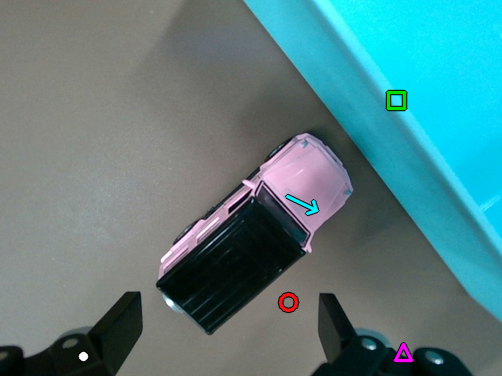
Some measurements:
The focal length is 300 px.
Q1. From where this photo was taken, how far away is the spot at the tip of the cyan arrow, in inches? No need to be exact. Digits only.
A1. 7

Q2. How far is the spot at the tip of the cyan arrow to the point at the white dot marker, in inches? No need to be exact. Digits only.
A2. 5

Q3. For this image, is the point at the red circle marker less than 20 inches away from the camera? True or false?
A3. true

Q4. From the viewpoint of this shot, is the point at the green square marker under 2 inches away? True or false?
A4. false

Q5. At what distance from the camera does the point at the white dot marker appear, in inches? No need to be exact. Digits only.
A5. 4

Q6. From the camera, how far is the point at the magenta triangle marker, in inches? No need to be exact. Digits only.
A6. 9

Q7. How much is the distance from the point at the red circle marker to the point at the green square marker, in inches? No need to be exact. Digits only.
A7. 6

